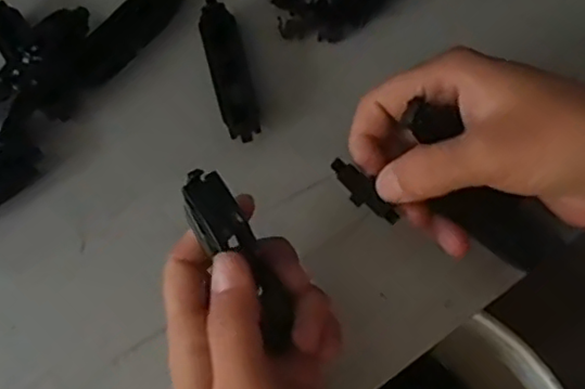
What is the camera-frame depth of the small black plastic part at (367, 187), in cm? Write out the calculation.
Opposite edges: (335, 158), (395, 222)
True span across the line of sight ≈ 3.7 cm
Span in pixels = √((395 − 335)² + (222 − 158)²) = 88 px
Focal length ≈ 660 px
Distance from the camera = focal length × true span ÷ span in pixels = 660 × 3.7 ÷ 88 = 27.8 cm
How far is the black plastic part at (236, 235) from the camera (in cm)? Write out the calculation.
Opposite edges: (188, 173), (291, 344)
True span across the line of sight ≈ 8.0 cm
Span in pixels = √((291 − 188)² + (344 − 173)²) = 200 px
Distance from the camera = focal length × true span ÷ span in pixels = 660 × 8.0 ÷ 200 = 26.4 cm
